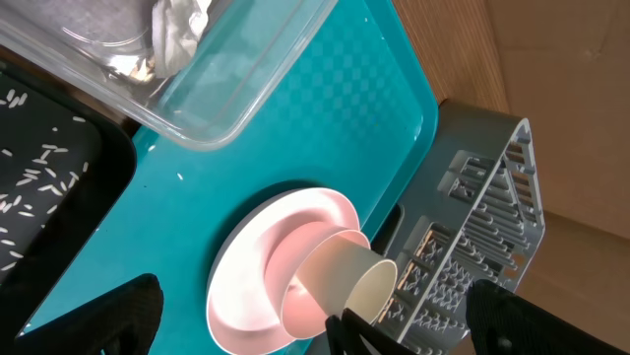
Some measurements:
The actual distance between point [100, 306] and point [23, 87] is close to 6.3 in.
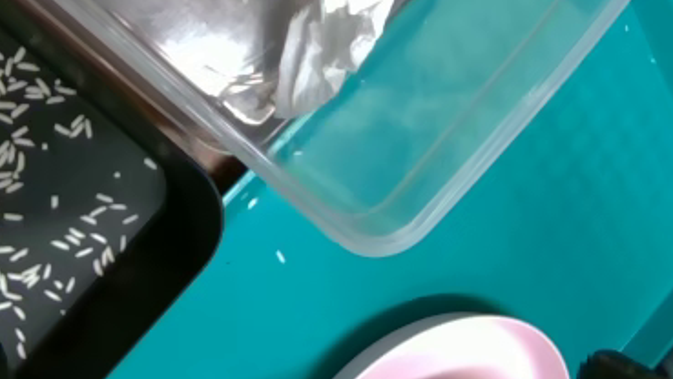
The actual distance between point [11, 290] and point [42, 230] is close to 1.0 in.
